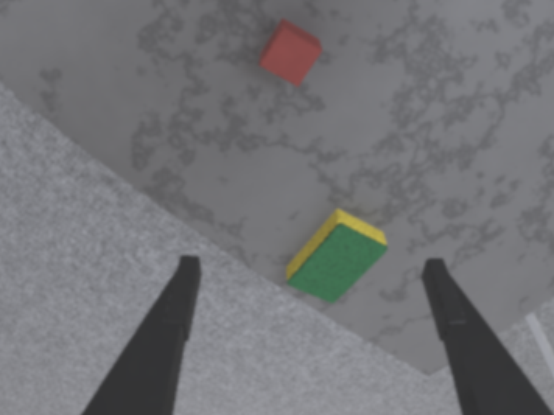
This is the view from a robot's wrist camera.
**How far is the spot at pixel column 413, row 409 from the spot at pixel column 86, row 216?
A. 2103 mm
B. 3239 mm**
A. 2103 mm

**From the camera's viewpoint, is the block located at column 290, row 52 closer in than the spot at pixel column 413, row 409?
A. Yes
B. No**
A. Yes

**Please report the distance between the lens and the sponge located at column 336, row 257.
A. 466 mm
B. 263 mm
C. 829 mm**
A. 466 mm

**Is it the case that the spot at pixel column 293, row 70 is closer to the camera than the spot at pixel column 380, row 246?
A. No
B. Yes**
B. Yes

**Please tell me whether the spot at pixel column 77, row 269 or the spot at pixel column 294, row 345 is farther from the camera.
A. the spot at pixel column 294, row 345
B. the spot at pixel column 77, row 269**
A. the spot at pixel column 294, row 345

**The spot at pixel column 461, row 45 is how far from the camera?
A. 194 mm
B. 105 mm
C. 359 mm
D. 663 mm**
C. 359 mm

